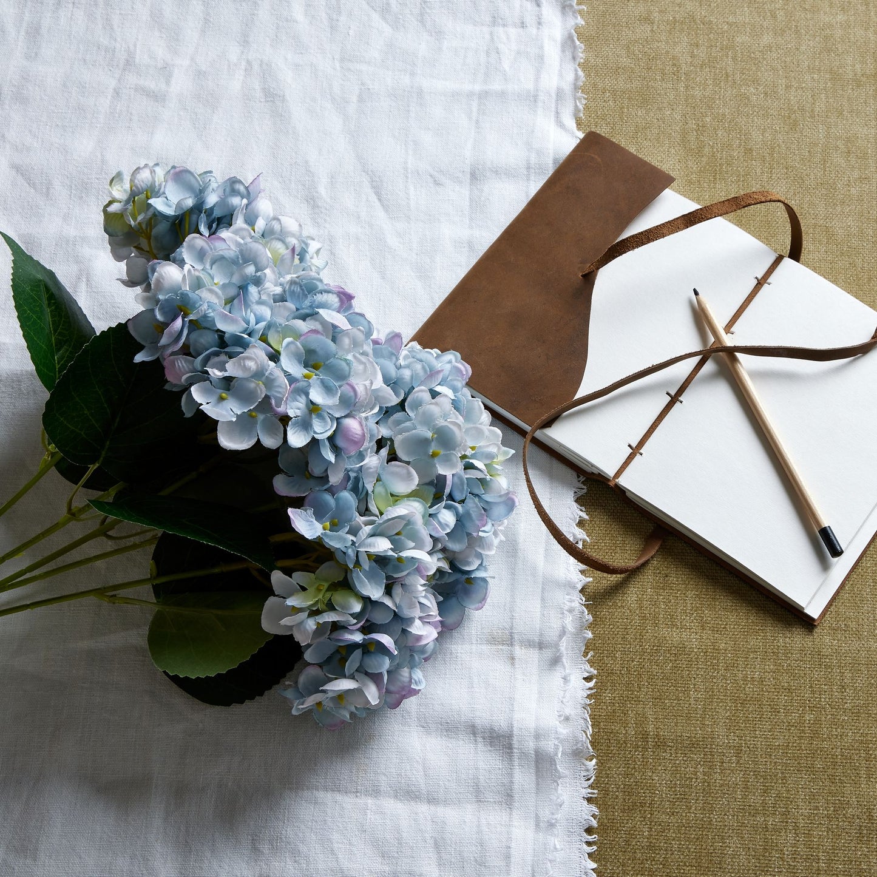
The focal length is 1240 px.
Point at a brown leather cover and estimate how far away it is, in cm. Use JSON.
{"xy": [545, 281], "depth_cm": 79.7}
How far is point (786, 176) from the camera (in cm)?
84.3
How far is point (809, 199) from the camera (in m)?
0.84
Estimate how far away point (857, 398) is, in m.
0.77
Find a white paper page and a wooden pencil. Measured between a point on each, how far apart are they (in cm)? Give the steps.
White paper page: at (652, 326), depth: about 78.7 cm
Wooden pencil: at (768, 429), depth: about 76.0 cm
Difference across the image: about 9.4 cm
Depth difference = 78.7 - 76.0 = 2.7 cm
Straight-line distance = sqrt(difference across the image^2 + depth difference^2) = sqrt(9.4^2 + 2.7^2) = 9.8 cm
